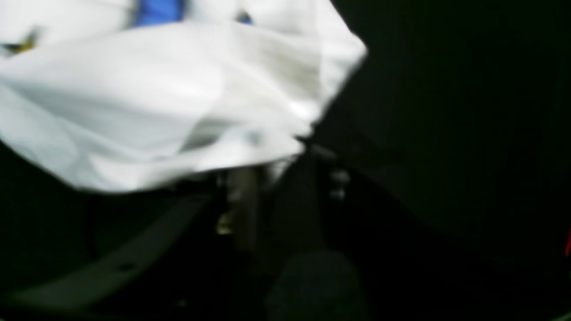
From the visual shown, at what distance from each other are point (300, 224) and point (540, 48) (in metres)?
0.253

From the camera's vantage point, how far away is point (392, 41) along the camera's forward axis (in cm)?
16.8

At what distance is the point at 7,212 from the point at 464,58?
1.014ft

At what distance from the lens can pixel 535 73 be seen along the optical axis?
8.16 inches

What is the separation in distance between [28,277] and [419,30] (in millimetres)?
289

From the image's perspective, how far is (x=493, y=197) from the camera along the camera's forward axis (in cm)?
21.8

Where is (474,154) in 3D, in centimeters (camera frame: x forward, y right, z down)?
(20.8, 16.1, -0.5)

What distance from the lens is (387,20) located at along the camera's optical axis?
0.165 m

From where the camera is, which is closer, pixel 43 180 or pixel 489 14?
pixel 43 180

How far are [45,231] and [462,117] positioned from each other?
29.3 centimetres

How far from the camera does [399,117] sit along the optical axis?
0.182 meters

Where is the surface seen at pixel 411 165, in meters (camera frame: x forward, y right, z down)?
(0.192, 0.099, 0.004)

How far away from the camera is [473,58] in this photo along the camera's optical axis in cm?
18.9

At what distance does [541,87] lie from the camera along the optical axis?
21.0 cm

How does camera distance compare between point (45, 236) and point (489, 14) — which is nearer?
point (45, 236)

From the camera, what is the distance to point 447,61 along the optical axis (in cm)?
18.3

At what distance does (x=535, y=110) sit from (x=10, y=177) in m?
0.378

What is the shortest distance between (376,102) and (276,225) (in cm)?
11.0

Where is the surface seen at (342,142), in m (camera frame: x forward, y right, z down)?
(0.170, 0.039, -0.013)

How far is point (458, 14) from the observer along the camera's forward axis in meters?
0.178

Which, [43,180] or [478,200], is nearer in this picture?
[43,180]
